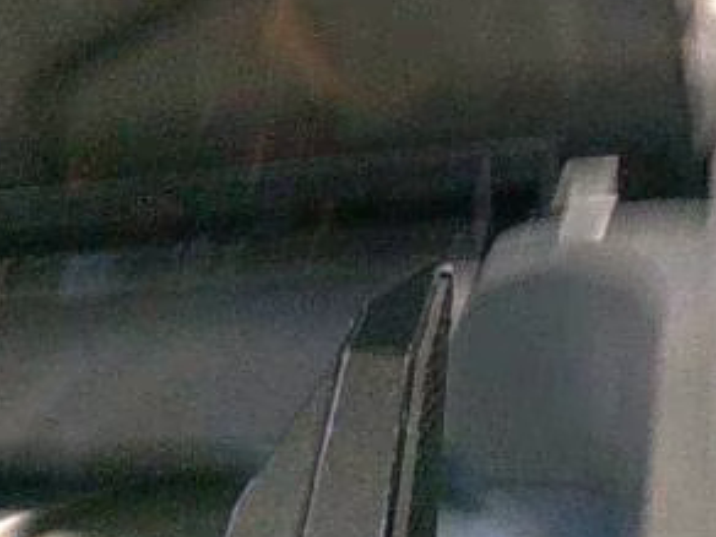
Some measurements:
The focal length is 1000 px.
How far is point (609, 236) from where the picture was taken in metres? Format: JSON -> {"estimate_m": 0.233}
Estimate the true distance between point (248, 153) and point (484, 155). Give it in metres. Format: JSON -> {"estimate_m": 0.092}
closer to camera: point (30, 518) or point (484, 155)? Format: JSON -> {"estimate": "point (484, 155)"}
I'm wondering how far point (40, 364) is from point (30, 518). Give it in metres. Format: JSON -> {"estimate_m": 0.097}
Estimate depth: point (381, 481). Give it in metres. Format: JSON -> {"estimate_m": 0.078}
